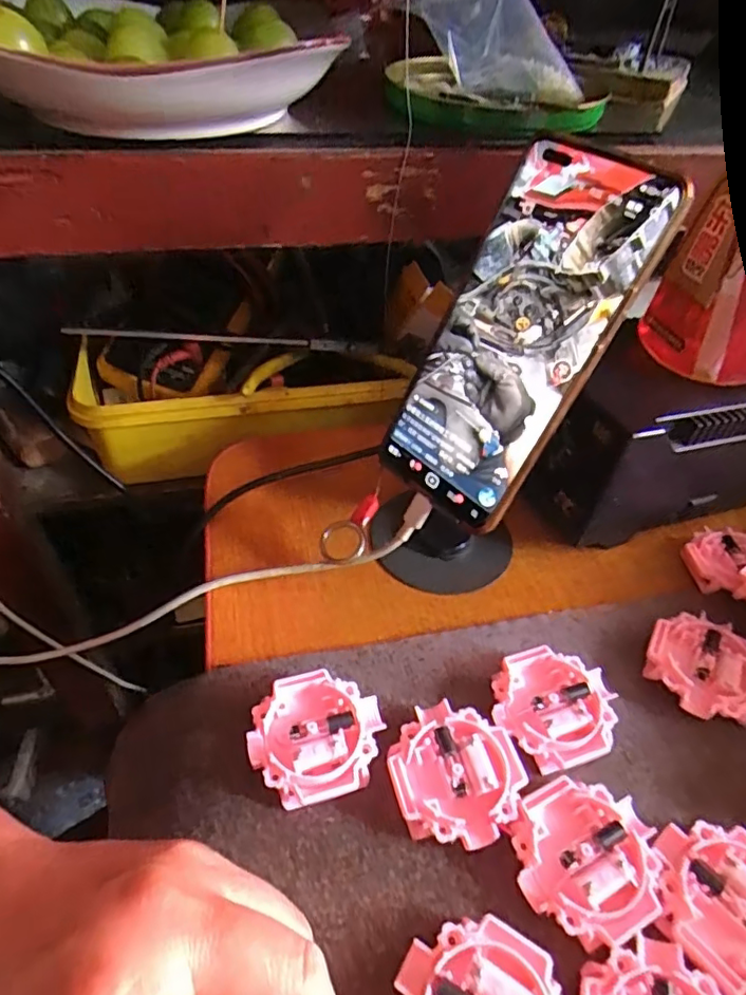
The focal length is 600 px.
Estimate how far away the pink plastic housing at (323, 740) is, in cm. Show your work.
Edges: (315, 670), (315, 804)
Actual size across the view ≈ 5.7 cm
Apparent size = 804 - 670 = 134 px
Distance from the camera = focal length · actual size / apparent size = 600 · 5.7 / 134 = 25.5 cm
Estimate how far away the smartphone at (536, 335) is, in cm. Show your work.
Edges: (618, 155), (441, 510)
Actual size across the view ≈ 18.0 cm
Apparent size = √((618 - 441)² + (510 - 155)²) = 397 px
Distance from the camera = focal length · actual size / apparent size = 600 · 18.0 / 397 = 27.2 cm
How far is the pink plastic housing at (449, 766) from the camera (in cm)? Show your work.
Edges: (467, 708), (467, 852)
Actual size across the view ≈ 5.9 cm
Apparent size = 852 - 708 = 144 px
Distance from the camera = focal length · actual size / apparent size = 600 · 5.9 / 144 = 24.6 cm
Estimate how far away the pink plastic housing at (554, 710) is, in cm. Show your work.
Edges: (547, 646), (547, 776)
Actual size across the view ≈ 5.9 cm
Apparent size = 776 - 646 = 130 px
Distance from the camera = focal length · actual size / apparent size = 600 · 5.9 / 130 = 27.2 cm
